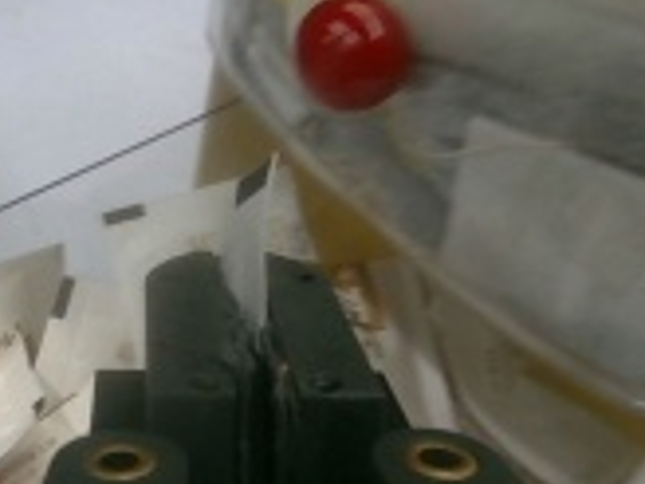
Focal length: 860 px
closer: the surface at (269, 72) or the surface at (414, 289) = surface at (269, 72)
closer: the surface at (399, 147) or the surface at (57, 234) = surface at (399, 147)
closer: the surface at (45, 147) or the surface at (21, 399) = surface at (21, 399)
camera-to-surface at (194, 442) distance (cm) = 7.7
